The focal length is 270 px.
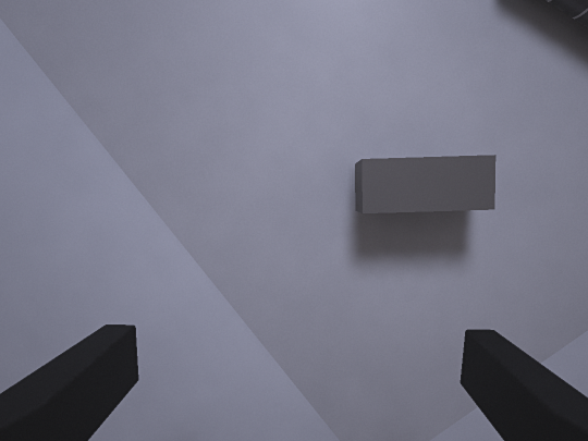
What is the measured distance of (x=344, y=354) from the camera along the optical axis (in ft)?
0.457

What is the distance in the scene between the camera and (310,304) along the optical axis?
0.453ft

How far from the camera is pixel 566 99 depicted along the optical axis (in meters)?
0.120

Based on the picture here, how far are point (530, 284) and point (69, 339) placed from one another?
0.782 feet

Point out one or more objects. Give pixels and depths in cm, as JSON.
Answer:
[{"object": "block", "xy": [425, 184], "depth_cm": 11.1}]

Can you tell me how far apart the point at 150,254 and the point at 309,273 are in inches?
3.19

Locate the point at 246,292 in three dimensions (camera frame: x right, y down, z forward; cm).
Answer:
(-2.3, 3.7, 14.0)

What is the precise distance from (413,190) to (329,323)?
78 mm

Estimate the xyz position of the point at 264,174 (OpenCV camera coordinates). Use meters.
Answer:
(-0.014, -0.023, 0.133)

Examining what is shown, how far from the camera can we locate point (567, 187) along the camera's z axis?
4.87 inches

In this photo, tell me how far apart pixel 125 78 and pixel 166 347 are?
0.136 metres

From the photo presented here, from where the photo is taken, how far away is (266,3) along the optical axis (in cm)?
12.6

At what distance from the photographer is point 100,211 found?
0.141 metres

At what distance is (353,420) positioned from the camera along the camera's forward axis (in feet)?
0.468

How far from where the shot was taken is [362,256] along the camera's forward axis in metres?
0.134
